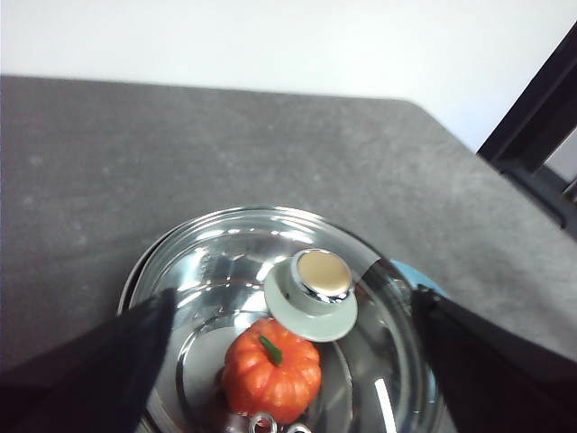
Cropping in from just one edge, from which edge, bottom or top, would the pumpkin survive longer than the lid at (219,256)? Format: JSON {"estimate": "top"}
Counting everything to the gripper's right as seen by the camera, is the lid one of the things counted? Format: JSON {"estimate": "no"}
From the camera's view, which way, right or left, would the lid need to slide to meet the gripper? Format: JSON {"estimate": "right"}
